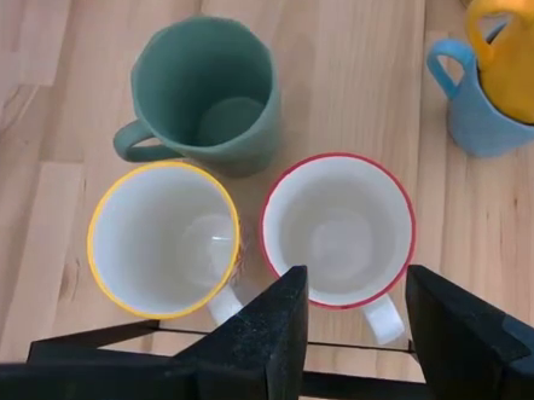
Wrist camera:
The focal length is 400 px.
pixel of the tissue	No tissue visible.
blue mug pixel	479,102
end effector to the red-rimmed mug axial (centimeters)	19.7
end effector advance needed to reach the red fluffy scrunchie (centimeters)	Red fluffy scrunchie not visible.
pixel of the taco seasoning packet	Not found.
